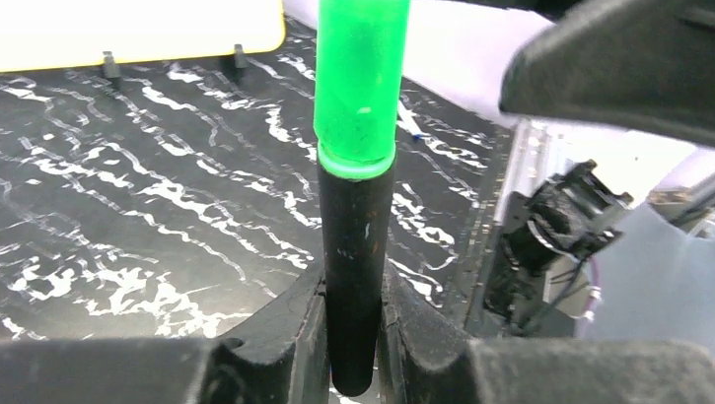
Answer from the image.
The distance from the camera to the point at column 713, row 389 is 31 mm.
The direct distance between the point at column 27, row 262 and the point at column 522, row 14 works out to 662 mm.
Comparing the point at column 575, row 180 with the point at column 557, row 301, the object at greater depth is the point at column 557, row 301.
Along the camera's viewing axis, the point at column 669, row 282 is 591 mm out.
The z-distance from the camera to the point at column 528, row 283 is 504 mm.
Of the point at column 27, row 262 and the point at column 522, row 14, the one sitting further away is the point at column 522, row 14.
